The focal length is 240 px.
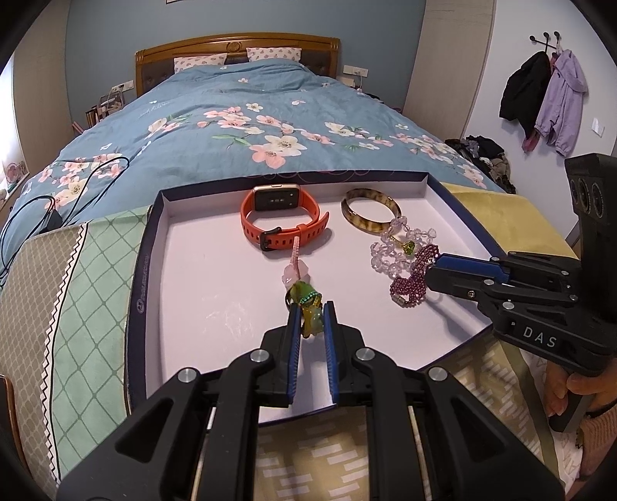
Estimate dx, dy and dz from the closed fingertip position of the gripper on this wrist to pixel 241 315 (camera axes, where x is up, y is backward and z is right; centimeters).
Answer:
(-0.7, -1.3, -4.4)

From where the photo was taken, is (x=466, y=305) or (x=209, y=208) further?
(x=209, y=208)

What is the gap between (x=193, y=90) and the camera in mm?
932

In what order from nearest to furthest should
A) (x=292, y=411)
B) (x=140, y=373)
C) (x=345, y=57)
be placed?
(x=140, y=373) < (x=292, y=411) < (x=345, y=57)

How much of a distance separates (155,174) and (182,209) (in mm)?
232

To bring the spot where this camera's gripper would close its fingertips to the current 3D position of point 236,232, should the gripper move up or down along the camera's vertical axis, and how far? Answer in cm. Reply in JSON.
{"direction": "up", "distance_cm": 4.8}

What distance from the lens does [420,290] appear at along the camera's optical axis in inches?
6.70

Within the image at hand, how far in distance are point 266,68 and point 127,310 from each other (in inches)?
71.73

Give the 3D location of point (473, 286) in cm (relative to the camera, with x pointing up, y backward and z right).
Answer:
(-2.4, -12.4, 10.3)

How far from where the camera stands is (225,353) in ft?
0.408

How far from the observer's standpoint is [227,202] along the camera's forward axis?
0.204 m

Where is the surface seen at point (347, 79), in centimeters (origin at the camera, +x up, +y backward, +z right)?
(163.4, -185.6, 35.6)

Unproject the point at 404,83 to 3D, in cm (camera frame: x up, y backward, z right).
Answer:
(177.6, -194.0, 100.5)

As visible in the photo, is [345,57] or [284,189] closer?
[284,189]

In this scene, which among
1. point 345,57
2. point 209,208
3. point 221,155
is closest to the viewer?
point 209,208

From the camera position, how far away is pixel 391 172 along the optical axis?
24.6 centimetres

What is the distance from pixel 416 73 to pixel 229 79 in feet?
6.139

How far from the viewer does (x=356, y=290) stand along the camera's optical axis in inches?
6.60

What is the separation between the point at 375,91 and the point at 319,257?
252.1 cm

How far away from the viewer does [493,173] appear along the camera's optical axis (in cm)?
114.9

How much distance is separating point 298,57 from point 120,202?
186.7 cm

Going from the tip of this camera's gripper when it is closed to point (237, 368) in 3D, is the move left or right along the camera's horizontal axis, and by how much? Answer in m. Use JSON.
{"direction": "left", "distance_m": 0.025}

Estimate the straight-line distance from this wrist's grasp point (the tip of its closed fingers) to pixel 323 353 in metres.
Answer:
0.029

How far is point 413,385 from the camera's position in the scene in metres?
0.068

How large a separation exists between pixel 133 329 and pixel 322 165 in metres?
0.417

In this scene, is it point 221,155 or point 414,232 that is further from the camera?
point 221,155

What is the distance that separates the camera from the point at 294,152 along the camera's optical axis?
1.492 ft
